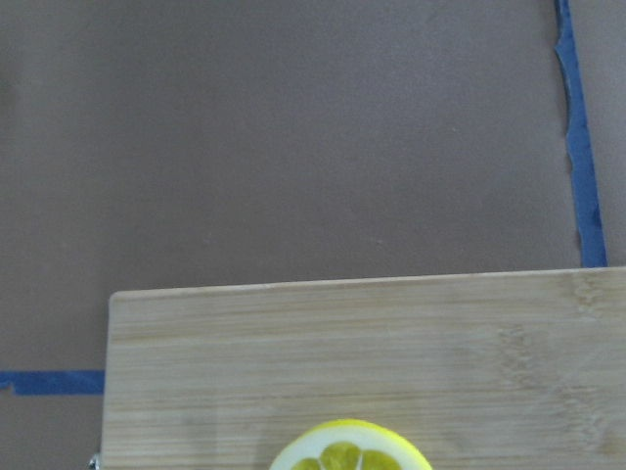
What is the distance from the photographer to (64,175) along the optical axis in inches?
8.49

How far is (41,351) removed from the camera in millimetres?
200

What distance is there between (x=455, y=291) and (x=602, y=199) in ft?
0.26

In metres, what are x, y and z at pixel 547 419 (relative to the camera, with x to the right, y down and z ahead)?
(0.083, 0.066, 0.161)

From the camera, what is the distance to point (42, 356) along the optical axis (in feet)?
0.65

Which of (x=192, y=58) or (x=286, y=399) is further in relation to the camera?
(x=192, y=58)

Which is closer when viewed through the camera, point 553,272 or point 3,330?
point 553,272

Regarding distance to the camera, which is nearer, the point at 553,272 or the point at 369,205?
the point at 553,272

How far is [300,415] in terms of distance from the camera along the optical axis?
0.554 feet

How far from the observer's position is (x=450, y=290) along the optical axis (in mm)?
173

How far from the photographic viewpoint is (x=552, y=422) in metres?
0.16

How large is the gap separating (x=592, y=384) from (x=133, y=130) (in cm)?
22.1

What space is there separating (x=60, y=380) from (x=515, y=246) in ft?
0.67

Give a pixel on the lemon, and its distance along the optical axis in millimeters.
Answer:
[350,454], 148 millimeters

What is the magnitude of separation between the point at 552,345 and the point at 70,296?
201 millimetres

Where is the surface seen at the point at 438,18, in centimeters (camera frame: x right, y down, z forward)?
(5.9, -10.3, 21.6)

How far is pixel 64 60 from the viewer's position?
22.8cm

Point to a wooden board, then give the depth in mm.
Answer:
[489, 362], 167 mm

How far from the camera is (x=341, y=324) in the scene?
0.572 feet
